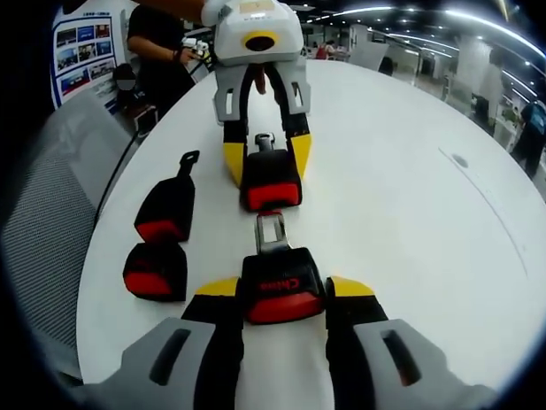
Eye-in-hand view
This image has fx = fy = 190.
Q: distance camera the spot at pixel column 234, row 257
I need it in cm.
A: 14.2 centimeters.
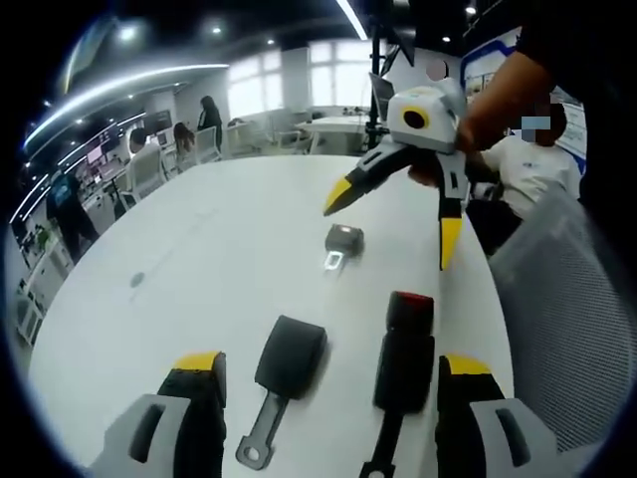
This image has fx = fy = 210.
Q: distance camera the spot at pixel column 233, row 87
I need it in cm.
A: 346.7 centimeters.
